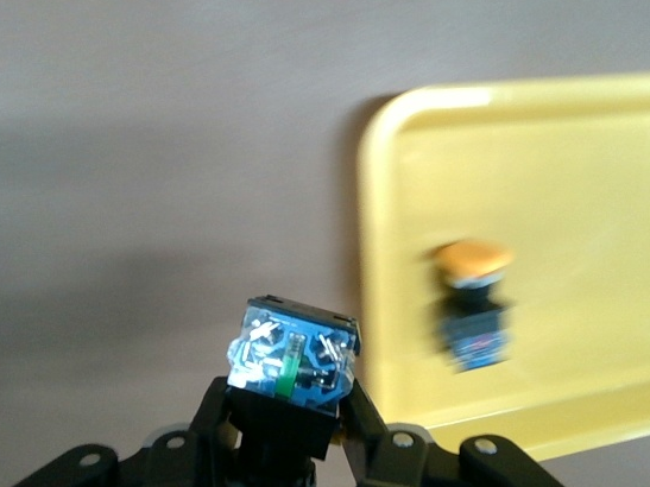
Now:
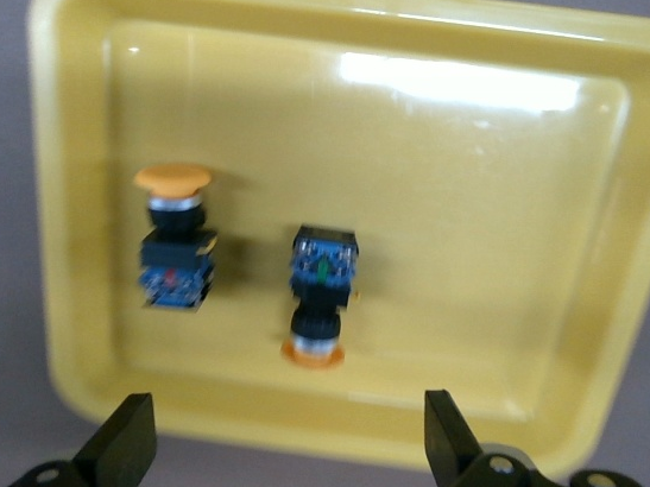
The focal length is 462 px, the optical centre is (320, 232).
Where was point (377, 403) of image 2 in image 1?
[609, 393]
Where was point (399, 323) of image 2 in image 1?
[620, 324]
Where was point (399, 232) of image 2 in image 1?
[617, 253]
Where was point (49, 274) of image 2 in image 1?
[376, 373]
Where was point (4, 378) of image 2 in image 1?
hidden
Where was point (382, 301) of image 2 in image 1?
[607, 310]
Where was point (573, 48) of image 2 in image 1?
out of view
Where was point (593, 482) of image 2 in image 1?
on the gripper
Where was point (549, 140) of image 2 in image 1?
out of view
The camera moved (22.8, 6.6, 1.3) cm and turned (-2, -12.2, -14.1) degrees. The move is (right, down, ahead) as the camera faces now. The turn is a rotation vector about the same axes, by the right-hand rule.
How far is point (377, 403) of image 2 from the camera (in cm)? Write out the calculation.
Same point in image 1: (609, 393)
Lens distortion: small
Corrected for the turn = (609, 393) rotated by (2, 12.2, 14.1) degrees = (704, 489)
Disparity in x = 704 - 377 = 327 px
Pixels from centre = 704 - 320 = 384 px
Depth = (focal length * move right - pixels from centre * move ahead) / disparity = (462 * 22.8 - 384 * 1.3) / 327 = (10533.6 - 499.2) / 327 = 10034.4 / 327 = 30.7 cm
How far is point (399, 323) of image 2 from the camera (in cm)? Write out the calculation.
Same point in image 1: (620, 324)
Lens distortion: small
Corrected for the turn = (620, 324) rotated by (2, 12.2, 14.1) degrees = (742, 418)
Disparity in x = 742 - 399 = 343 px
Pixels from centre = 742 - 320 = 422 px
Depth = (focal length * move right - pixels from centre * move ahead) / disparity = (462 * 22.8 - 422 * 1.3) / 343 = (10533.6 - 548.6) / 343 = 9985 / 343 = 29.1 cm
